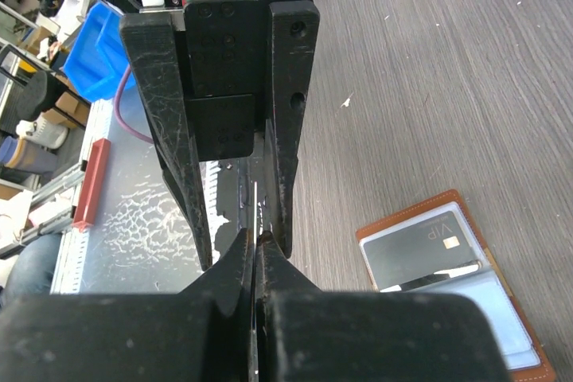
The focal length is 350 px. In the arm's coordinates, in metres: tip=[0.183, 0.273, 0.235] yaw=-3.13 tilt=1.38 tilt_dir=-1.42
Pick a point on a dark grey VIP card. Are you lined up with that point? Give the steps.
Dark grey VIP card: at (425, 250)
Where the gripper would land if lowered straight down: (394, 303)
Offset right in the image ≈ 0.037 m
Offset up in the image ≈ 0.041 m
Image right, in the arm's axes = (cos(yaw), sin(yaw)) = (cos(-3.13), sin(-3.13)) = (-1.000, -0.012)
Image up, in the arm's axes = (-sin(yaw), cos(yaw)) = (0.012, -1.000)
Move = offset right · image right + offset up · image up = 0.037 · (-1.000, -0.012) + 0.041 · (0.012, -1.000) = (-0.037, -0.041) m
Target = tip + move = (0.183, 0.273) + (-0.037, -0.041) = (0.146, 0.232) m
Length of the move = √((-0.037)² + (-0.041)²) = 0.055 m
Lined up (within 0.02 m)? 0.055 ≥ 0.02, so no
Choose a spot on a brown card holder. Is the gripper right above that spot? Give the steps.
Brown card holder: at (413, 211)
Where the gripper would land if lowered straight down: (394, 303)
Offset right in the image ≈ 0.034 m
Offset up in the image ≈ 0.081 m
Image right, in the arm's axes = (cos(yaw), sin(yaw)) = (cos(-3.13), sin(-3.13)) = (-1.000, -0.012)
Image up, in the arm's axes = (-sin(yaw), cos(yaw)) = (0.012, -1.000)
Move = offset right · image right + offset up · image up = 0.034 · (-1.000, -0.012) + 0.081 · (0.012, -1.000) = (-0.033, -0.081) m
Target = tip + move = (0.183, 0.273) + (-0.033, -0.081) = (0.150, 0.192) m
Length of the move = √((-0.033)² + (-0.081)²) = 0.087 m
Lined up (within 0.02 m)? 0.087 ≥ 0.02, so no
